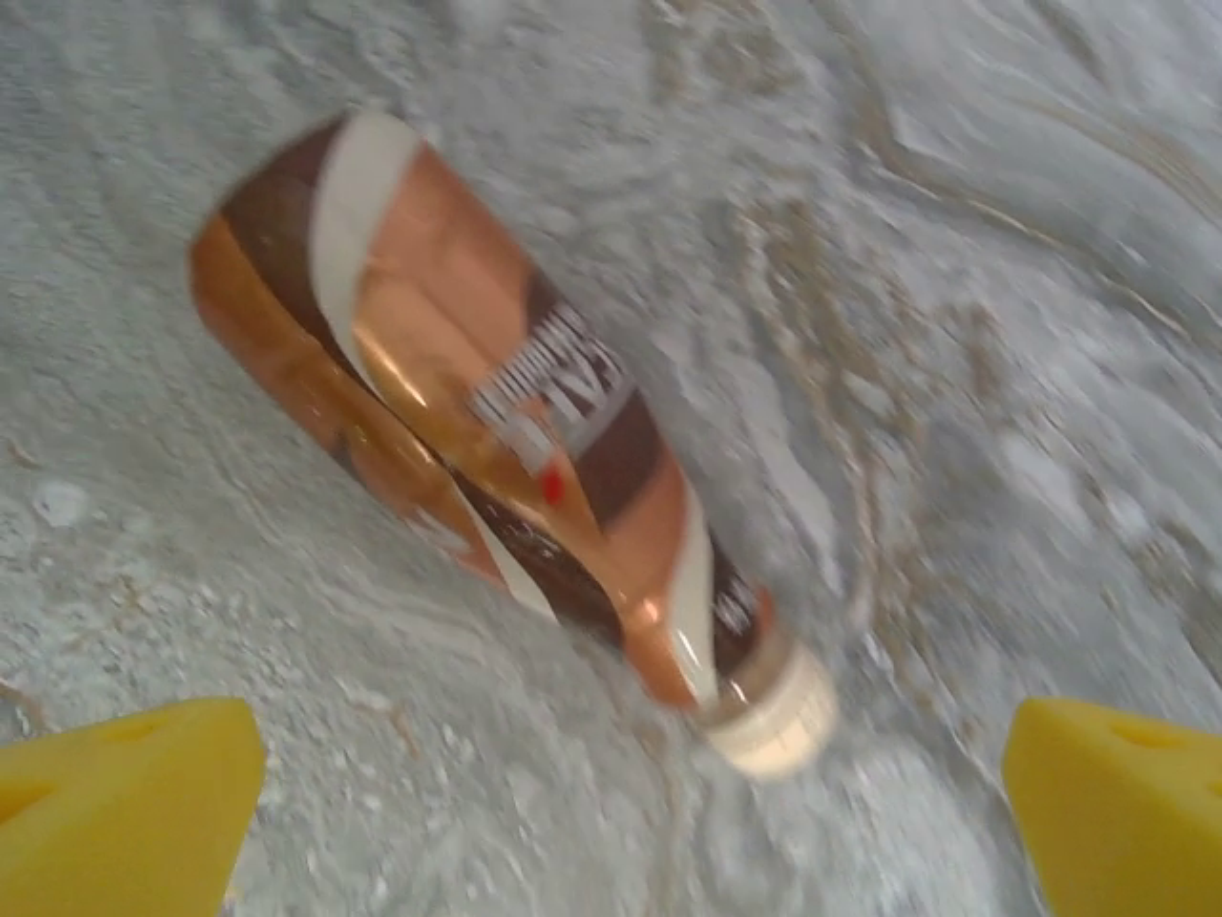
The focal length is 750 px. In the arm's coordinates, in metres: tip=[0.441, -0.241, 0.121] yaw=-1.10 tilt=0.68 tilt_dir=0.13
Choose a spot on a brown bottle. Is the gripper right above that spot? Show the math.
Brown bottle: pixel (516, 440)
Spot straight below the gripper: (528, 672)
Offset right in the picture ≈ -0.010 m
Offset up in the picture ≈ 0.046 m
Picture right, in the arm's axes = (cos(yaw), sin(yaw)) = (cos(-1.10), sin(-1.10)) = (0.454, -0.891)
Picture up, in the arm's axes = (-sin(yaw), cos(yaw)) = (0.891, 0.454)
Move = offset right * picture right + offset up * picture up = -0.010 * (0.454, -0.891) + 0.046 * (0.891, 0.454) = (0.036, 0.030) m
New position = tip + move = (0.441, -0.241) + (0.036, 0.030) = (0.477, -0.211) m
Distance to move = sqrt(0.036^2 + 0.030^2) = 0.047 m
Lined up (within 0.02 m)? 0.047 >= 0.02, so no
